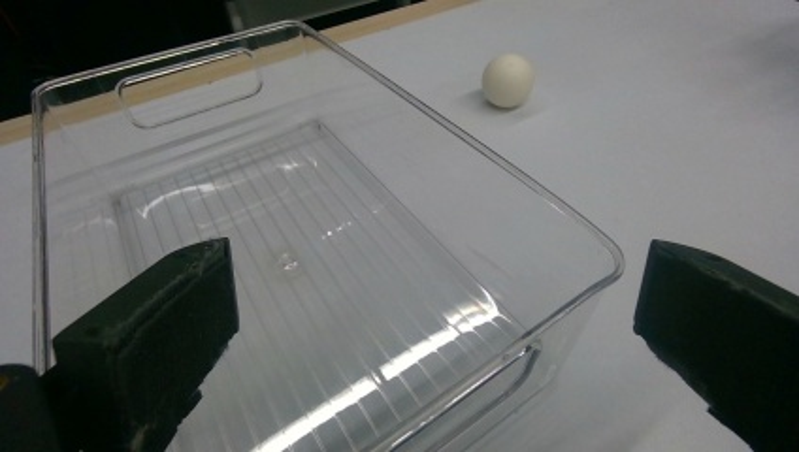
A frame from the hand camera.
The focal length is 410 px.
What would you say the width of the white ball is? 0.037 meters
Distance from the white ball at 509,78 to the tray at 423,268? 0.174 meters
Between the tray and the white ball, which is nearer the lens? the tray
